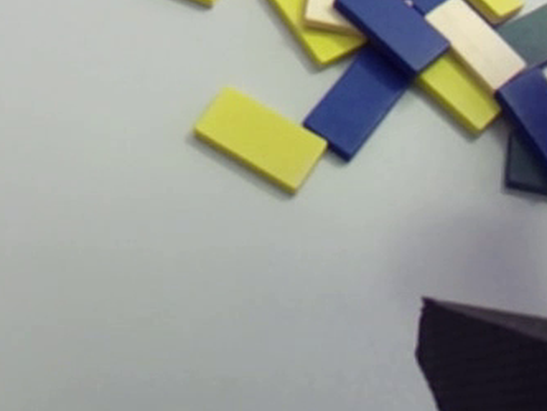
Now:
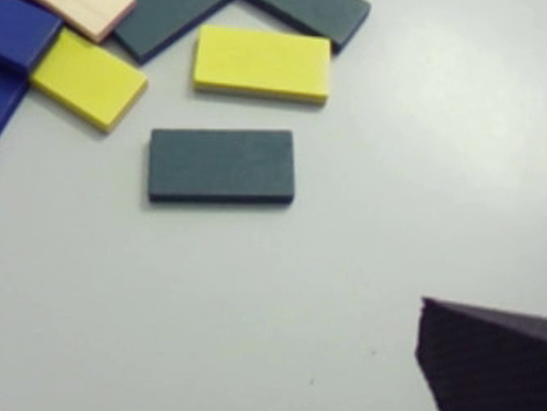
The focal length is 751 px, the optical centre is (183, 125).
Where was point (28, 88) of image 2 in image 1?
[412, 84]
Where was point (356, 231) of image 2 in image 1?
out of view
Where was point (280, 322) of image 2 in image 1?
out of view
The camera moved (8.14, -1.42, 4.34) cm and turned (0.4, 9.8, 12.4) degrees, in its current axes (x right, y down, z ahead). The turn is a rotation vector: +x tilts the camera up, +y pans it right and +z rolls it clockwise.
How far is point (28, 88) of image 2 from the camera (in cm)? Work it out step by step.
Same point in image 1: (412, 84)
Lens distortion: too large to triangulate
Depth ≈ 23.4 cm
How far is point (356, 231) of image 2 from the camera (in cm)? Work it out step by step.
Same point in image 1: out of view, so can't triangulate
Depth ≈ 21.1 cm
